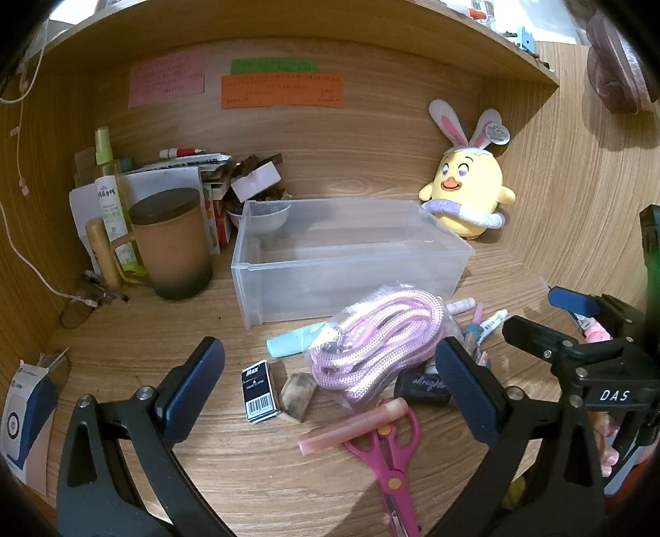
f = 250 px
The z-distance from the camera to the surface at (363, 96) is 38 cm.
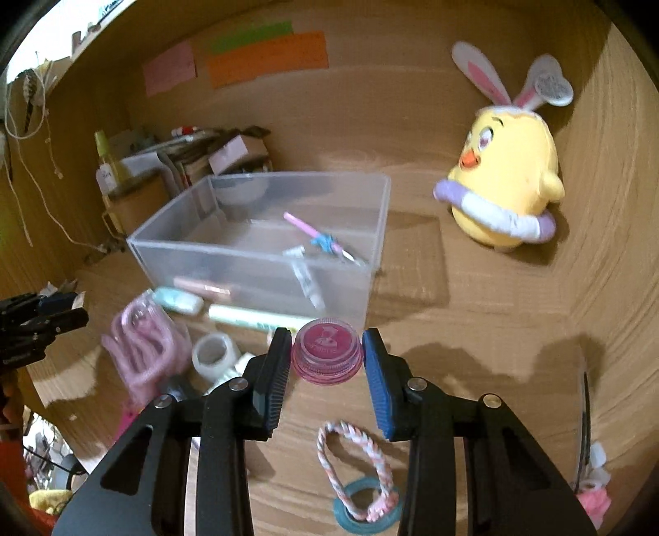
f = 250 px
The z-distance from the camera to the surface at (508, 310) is 20 cm.
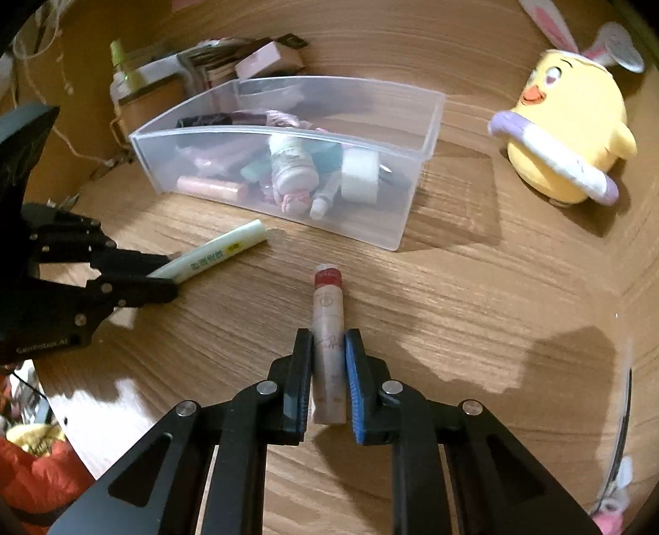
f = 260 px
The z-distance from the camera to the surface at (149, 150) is 18 cm.
